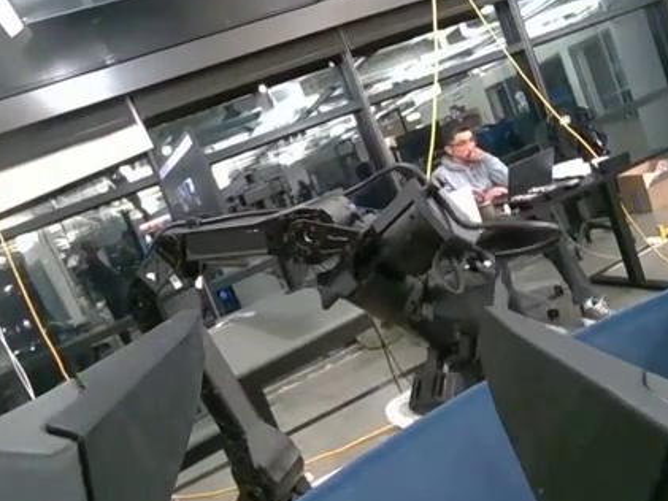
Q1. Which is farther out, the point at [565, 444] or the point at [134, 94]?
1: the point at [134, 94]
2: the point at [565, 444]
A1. 1

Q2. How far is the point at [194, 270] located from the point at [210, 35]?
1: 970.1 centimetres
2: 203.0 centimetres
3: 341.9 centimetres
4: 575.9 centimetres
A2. 3

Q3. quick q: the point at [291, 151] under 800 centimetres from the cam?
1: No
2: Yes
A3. 2

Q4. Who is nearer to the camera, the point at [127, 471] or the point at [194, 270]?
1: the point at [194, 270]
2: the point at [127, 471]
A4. 2

